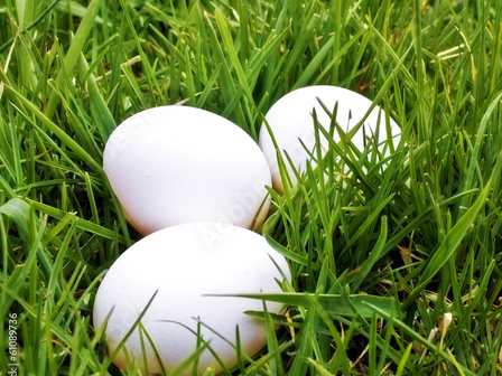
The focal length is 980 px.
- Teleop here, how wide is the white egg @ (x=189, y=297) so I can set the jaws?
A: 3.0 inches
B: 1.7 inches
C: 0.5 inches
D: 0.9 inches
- B
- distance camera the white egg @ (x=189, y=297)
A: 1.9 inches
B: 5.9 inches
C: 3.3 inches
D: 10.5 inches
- D
